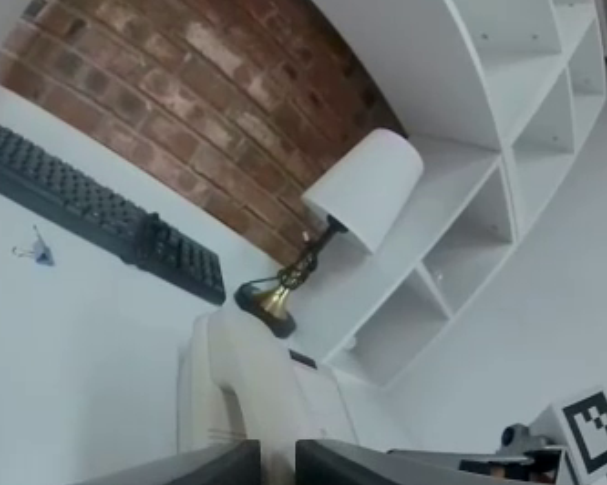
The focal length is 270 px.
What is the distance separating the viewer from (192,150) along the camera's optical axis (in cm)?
52.4

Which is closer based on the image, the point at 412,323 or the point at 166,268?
the point at 166,268

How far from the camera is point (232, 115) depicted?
1.756ft

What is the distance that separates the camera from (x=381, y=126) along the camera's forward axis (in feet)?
2.27

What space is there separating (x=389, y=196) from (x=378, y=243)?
7.7 centimetres

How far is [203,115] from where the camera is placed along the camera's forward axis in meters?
0.51

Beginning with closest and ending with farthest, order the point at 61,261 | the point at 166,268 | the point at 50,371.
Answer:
the point at 50,371
the point at 61,261
the point at 166,268

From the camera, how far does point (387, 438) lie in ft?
1.57

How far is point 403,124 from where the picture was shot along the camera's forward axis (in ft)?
2.08

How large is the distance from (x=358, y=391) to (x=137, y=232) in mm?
511

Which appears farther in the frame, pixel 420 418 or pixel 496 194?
pixel 420 418

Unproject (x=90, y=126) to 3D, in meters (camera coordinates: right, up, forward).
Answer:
(-0.375, 0.231, 0.420)

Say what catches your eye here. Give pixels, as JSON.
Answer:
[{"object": "telephone", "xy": [226, 372]}]

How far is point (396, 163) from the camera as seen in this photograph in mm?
436

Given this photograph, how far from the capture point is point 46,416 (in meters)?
0.10

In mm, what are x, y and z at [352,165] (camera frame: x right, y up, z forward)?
(78, 124, 446)

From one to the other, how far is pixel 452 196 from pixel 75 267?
0.56 m

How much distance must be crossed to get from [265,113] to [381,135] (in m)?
0.25
